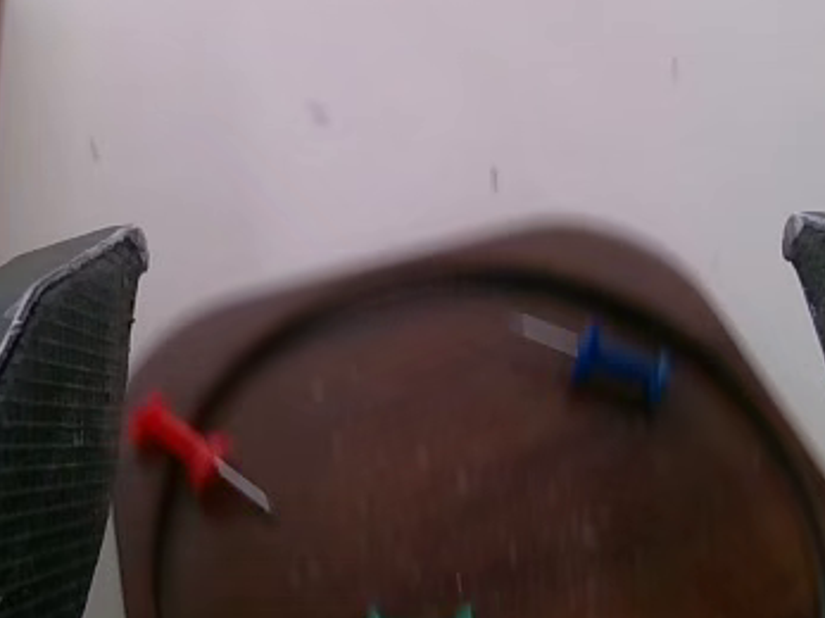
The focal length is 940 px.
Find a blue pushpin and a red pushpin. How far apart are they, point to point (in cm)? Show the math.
Blue pushpin: pixel (597, 355), depth ≈ 13.6 cm
Red pushpin: pixel (158, 426), depth ≈ 13.1 cm
Gap across the image ≈ 6.4 cm
Depth gap = 13.6 - 13.1 = 0.5 cm
Straight-line distance = √(gap across the image² + depth gap²) = √(6.4² + 0.5²) = 6.4 cm
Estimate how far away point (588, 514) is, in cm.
12.2
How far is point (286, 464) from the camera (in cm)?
12.9
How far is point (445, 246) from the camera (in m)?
0.16
